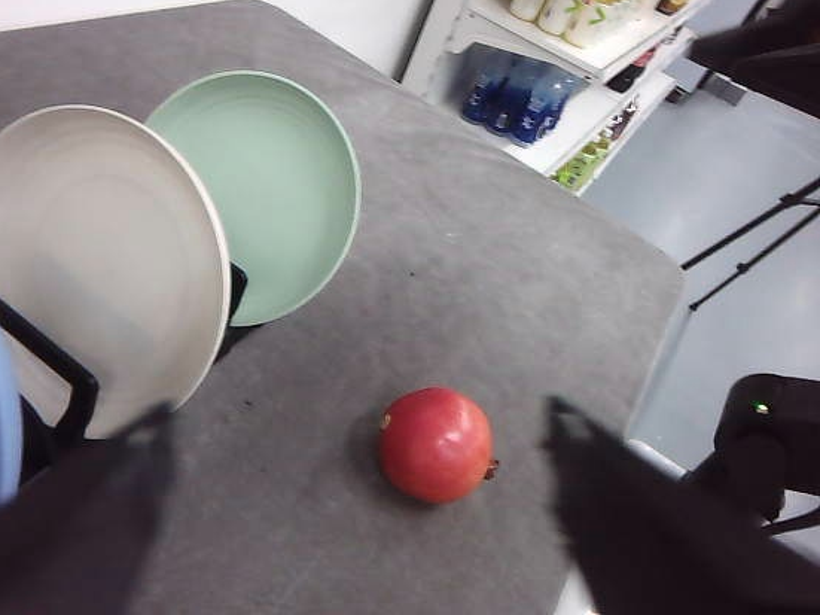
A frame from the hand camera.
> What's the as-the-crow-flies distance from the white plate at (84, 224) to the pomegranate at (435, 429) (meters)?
0.272 m
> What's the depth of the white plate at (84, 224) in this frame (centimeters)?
44.3 cm
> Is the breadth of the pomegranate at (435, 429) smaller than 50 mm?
no
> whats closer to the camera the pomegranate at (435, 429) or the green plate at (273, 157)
the pomegranate
